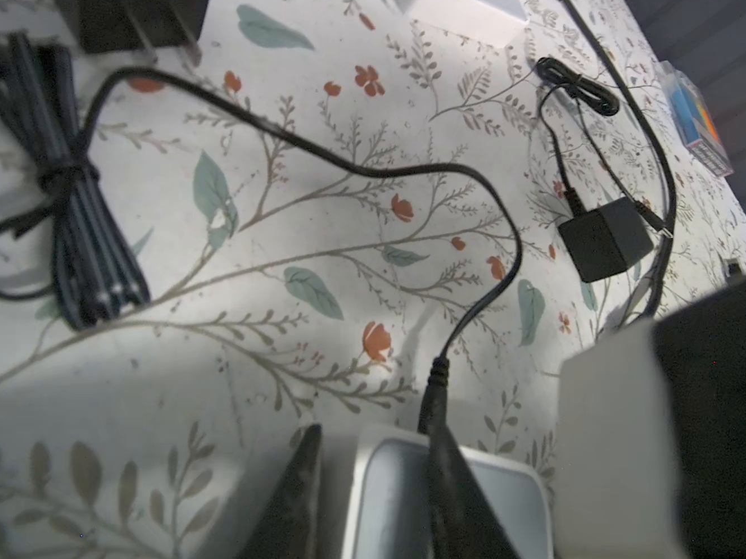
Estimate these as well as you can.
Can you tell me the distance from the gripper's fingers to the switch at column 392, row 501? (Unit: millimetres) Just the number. 11
